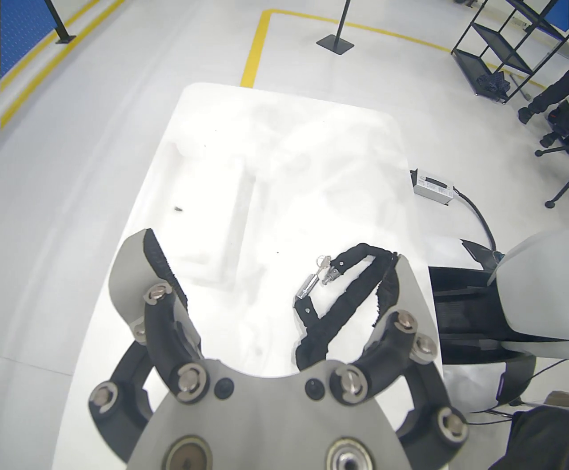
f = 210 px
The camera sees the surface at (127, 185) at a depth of 1108 mm.
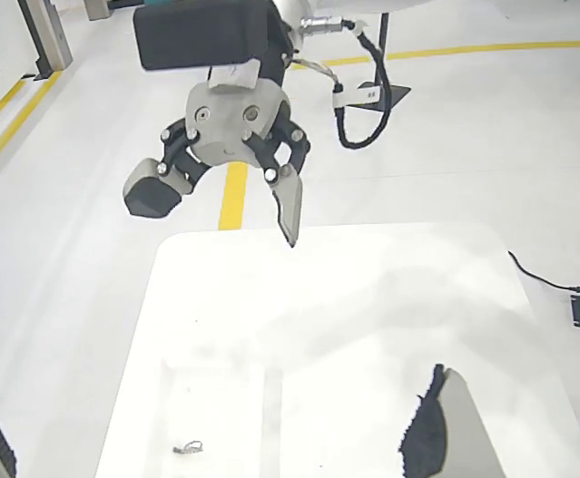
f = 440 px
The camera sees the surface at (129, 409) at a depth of 552 mm.
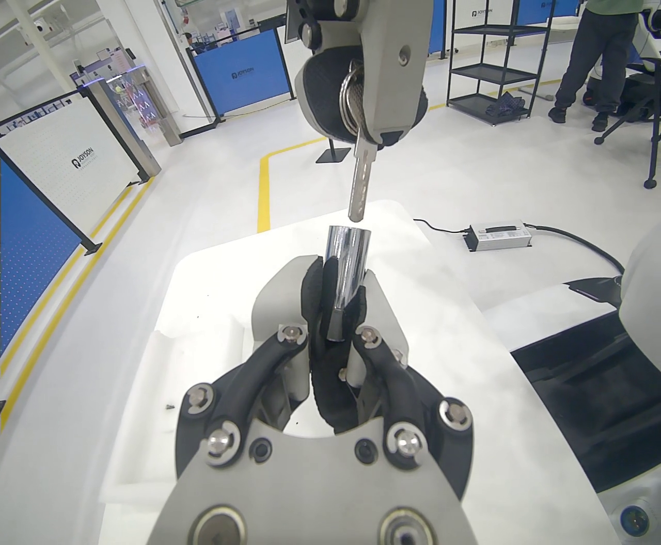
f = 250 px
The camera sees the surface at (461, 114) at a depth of 2394 mm.
